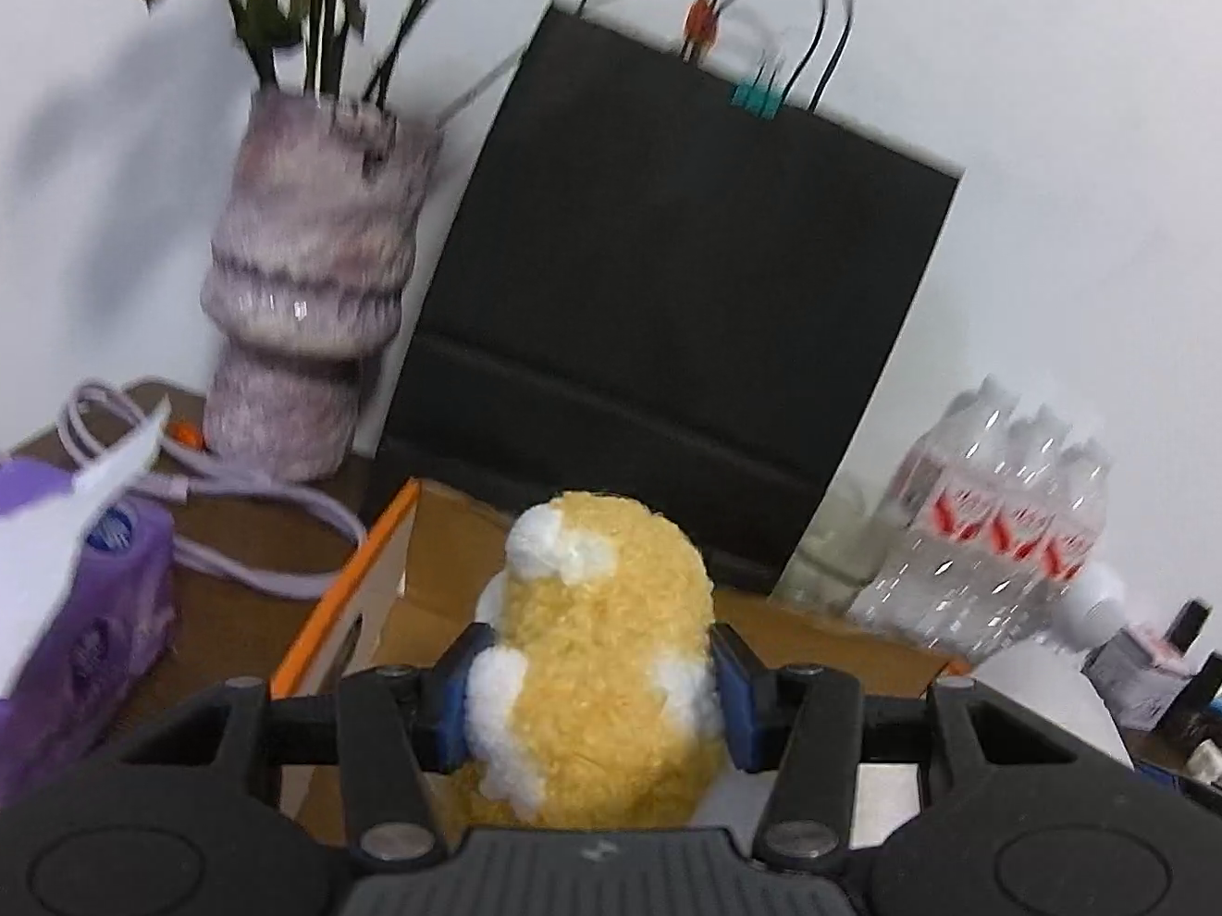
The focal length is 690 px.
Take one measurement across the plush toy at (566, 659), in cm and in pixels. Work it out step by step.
Real size ≈ 4.5 cm
Edge pixels: (478, 656), (710, 666)
Apparent size = sqrt((710 - 478)^2 + (666 - 656)^2) = 232 px
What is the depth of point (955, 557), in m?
0.485
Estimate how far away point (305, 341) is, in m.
0.365
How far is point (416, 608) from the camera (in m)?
0.359
